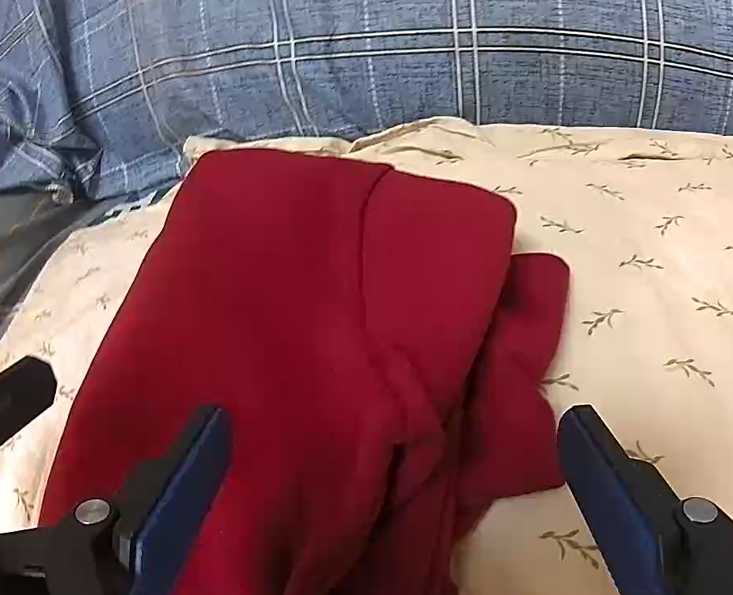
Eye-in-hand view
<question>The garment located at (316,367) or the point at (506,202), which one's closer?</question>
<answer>garment located at (316,367)</answer>
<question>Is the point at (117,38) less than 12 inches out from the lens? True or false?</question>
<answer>false</answer>
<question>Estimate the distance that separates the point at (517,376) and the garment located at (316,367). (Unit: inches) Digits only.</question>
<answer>3.1</answer>
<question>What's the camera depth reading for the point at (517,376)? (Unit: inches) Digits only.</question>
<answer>7.6</answer>
